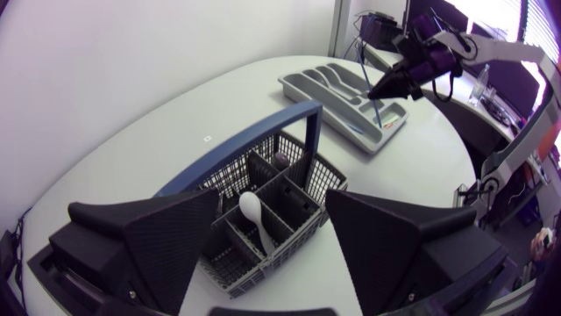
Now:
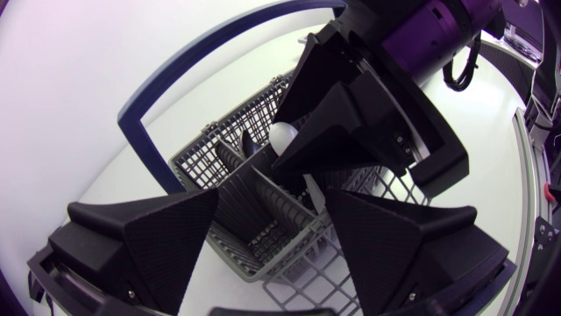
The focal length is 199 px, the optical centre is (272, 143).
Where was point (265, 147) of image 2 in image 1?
[235, 208]
